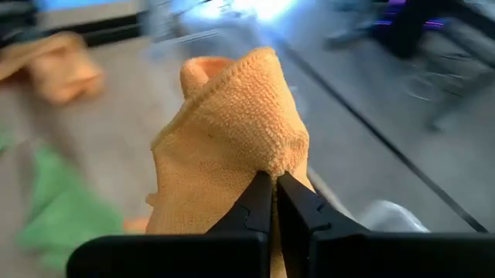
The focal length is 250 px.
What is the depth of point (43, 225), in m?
0.35
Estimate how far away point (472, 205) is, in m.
1.68
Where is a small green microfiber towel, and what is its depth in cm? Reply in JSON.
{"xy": [73, 218], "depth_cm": 37.4}
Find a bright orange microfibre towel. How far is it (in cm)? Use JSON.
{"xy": [234, 134], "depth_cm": 11.0}
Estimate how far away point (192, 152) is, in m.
0.12
